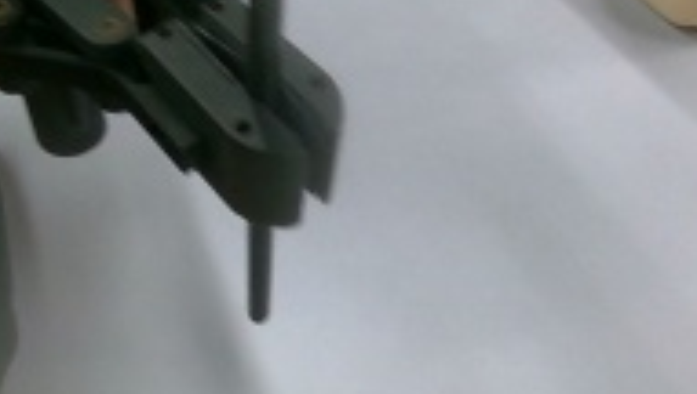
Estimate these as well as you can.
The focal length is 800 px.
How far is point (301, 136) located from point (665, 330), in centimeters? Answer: about 16.4 centimeters
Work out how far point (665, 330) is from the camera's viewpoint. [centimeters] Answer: about 25.4 centimeters
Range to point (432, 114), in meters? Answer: about 0.329 meters
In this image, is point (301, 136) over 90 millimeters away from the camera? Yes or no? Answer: yes
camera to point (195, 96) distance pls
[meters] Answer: about 0.137 meters
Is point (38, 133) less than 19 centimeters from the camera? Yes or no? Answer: no
